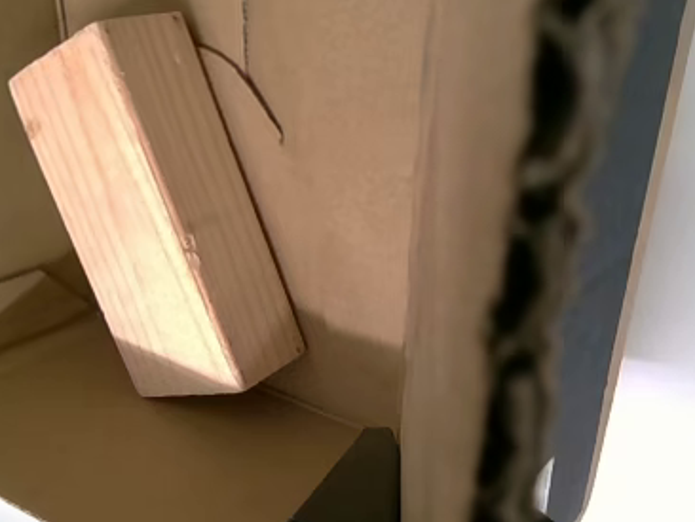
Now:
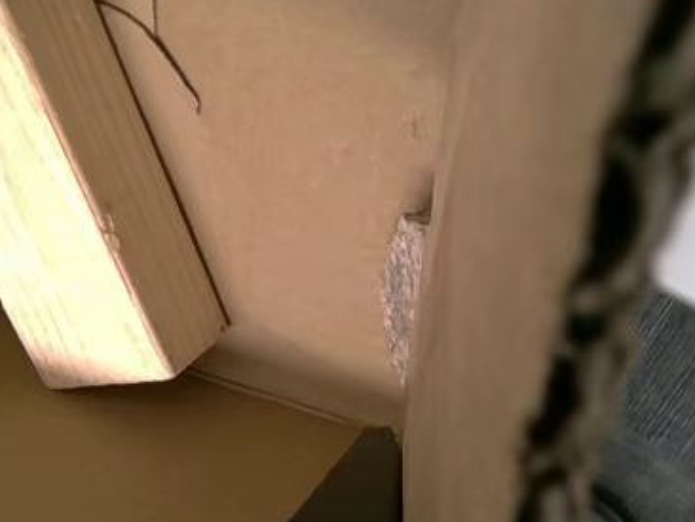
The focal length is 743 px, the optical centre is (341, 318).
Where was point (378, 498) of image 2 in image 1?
on the gripper
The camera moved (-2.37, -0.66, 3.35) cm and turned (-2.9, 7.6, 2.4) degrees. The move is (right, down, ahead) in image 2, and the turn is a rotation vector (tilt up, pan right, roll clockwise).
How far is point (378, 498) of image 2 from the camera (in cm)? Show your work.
Match in image 1: it moves with the camera, so can't triangulate
Depth by eye ≈ 8.0 cm
